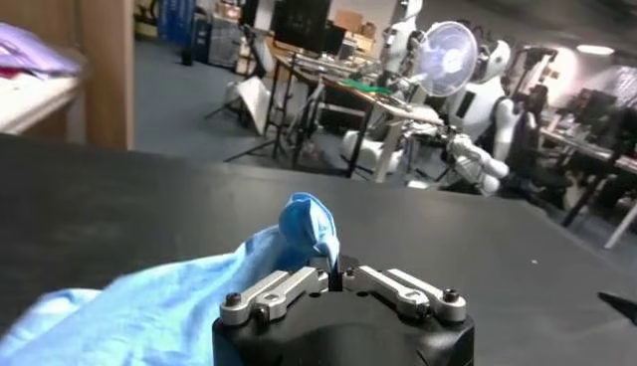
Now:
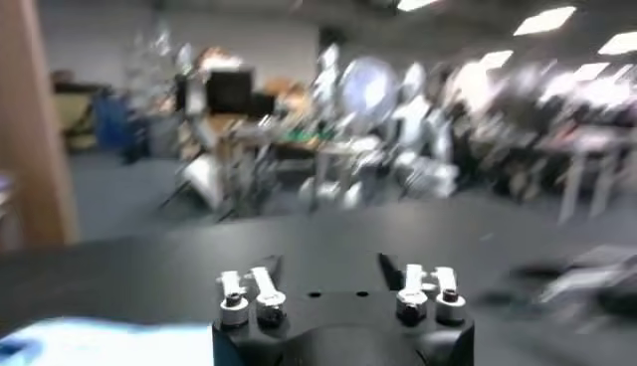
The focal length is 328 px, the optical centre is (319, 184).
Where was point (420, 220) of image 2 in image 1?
[467, 219]
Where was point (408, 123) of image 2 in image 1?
[479, 101]
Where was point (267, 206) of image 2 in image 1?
[307, 143]
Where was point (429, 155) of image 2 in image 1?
[491, 140]
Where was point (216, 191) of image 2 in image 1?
[263, 115]
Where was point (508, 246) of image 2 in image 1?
[553, 276]
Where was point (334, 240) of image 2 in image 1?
[376, 217]
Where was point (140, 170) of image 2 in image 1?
[196, 74]
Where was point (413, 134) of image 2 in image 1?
[481, 114]
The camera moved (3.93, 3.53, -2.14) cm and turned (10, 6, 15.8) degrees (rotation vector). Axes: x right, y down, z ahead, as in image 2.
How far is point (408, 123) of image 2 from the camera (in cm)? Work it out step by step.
Match in image 1: (479, 101)
Lens distortion: small
With the camera's turn undone = (479, 101) rotated by (-10, -6, -15.8) degrees = (415, 129)
Parallax in x = 415 - 408 = 7 px, too small to triangulate
Depth ≈ 205.9 cm
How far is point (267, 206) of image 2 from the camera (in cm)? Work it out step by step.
Match in image 1: (307, 143)
Lens distortion: small
With the camera's turn undone = (307, 143) rotated by (-10, -6, -15.8) degrees = (270, 209)
Parallax in x = 270 - 267 = 3 px, too small to triangulate
Depth ≈ 325.6 cm
